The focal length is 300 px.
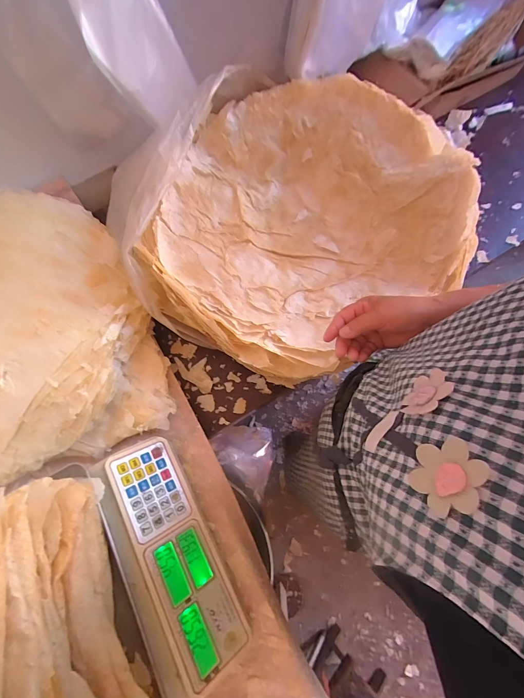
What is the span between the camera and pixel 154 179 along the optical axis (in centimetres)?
49.9

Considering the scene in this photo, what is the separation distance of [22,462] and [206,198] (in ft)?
1.83

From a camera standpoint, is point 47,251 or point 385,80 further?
point 385,80

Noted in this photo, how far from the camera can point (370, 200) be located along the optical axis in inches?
21.82

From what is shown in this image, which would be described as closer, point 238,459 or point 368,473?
point 368,473

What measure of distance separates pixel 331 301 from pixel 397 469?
342 millimetres

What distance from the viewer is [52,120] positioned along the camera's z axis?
0.57 meters

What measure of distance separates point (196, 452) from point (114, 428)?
142 millimetres

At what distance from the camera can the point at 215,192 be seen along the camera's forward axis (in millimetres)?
588

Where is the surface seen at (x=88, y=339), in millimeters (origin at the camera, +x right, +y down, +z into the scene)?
(-288, -15, 489)

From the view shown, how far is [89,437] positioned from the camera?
19.16 inches

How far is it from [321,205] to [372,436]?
1.661 feet

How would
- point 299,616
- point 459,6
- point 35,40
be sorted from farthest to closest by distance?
point 299,616, point 459,6, point 35,40

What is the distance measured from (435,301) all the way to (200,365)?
0.41 meters

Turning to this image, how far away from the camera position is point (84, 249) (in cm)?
58.1

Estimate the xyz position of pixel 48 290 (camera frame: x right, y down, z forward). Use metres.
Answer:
(-0.380, -0.102, 0.528)

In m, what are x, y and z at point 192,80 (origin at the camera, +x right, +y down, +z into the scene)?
(-0.137, -0.528, 0.599)

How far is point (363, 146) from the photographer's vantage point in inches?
22.32

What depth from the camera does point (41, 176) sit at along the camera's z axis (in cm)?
72.3

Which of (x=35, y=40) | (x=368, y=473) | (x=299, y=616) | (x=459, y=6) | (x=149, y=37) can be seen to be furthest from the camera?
(x=299, y=616)

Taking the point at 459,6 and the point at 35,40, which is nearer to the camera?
the point at 35,40

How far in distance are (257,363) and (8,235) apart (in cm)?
53.4

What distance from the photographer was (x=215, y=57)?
2.858ft
